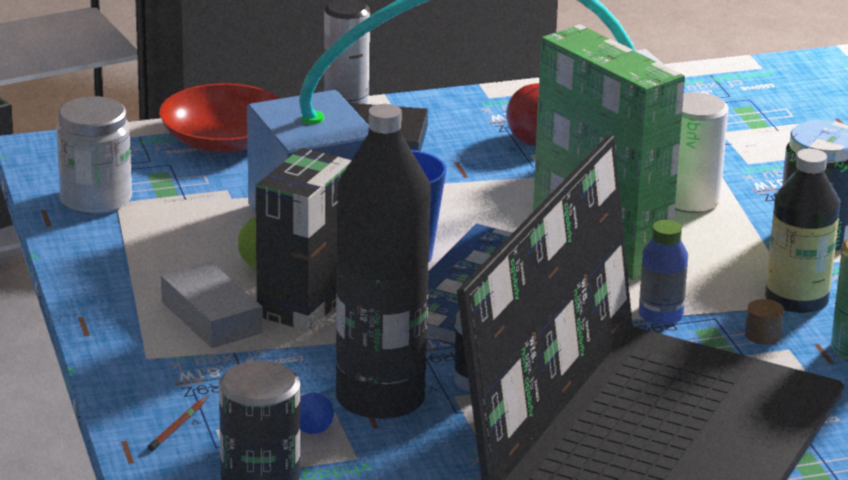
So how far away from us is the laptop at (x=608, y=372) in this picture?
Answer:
approximately 257cm
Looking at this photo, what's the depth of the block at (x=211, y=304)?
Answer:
approximately 263cm
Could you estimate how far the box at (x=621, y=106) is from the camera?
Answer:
approximately 269cm
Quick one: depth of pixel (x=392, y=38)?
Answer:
approximately 405cm
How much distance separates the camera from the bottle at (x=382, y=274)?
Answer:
approximately 243cm
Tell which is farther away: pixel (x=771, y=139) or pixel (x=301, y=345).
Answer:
pixel (x=771, y=139)
